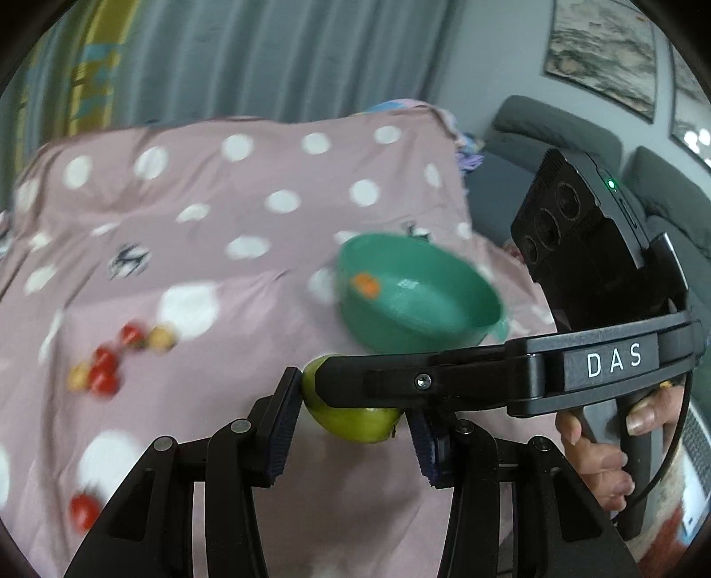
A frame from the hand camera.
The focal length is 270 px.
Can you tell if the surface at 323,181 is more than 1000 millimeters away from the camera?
Nope

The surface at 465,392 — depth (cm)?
Roughly 7 centimeters

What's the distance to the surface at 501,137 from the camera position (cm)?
Roughly 81 centimeters

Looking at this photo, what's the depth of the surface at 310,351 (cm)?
Roughly 24 centimeters

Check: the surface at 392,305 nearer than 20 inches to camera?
Yep

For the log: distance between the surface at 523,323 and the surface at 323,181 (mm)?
Roughly 524 millimeters

